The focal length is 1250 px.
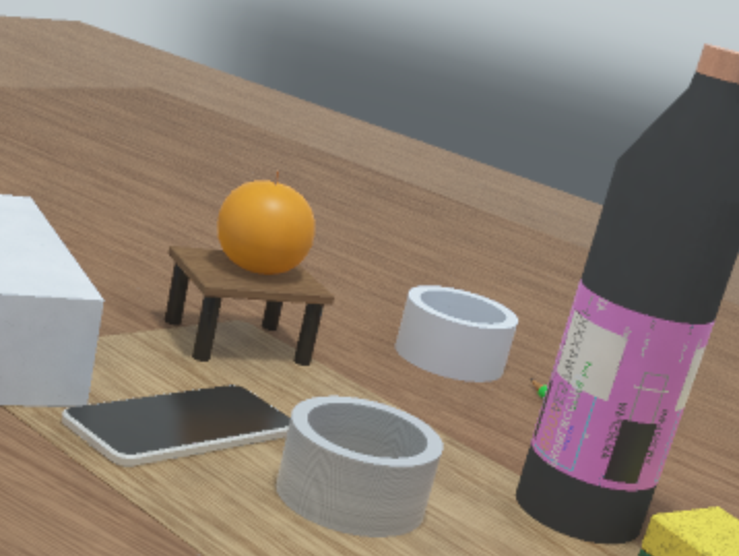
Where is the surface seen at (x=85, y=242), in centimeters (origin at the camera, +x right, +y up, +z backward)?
(-25.5, 3.0, -114.2)

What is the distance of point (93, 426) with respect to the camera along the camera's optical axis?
769 millimetres

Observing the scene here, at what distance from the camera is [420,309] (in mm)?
1029

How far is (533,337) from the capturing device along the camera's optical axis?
1184mm

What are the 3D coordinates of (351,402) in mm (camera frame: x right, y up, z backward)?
(-11, -79, -796)

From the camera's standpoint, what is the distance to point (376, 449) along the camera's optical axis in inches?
31.61

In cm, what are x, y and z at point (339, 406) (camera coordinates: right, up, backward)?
(-1.9, -8.2, -79.1)

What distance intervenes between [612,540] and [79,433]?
1.130ft

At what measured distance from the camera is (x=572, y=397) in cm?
77.9

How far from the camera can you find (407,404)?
94.9 cm

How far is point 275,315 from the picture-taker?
1028mm

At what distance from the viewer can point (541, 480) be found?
0.80 m

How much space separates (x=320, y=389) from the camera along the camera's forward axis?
93.4cm
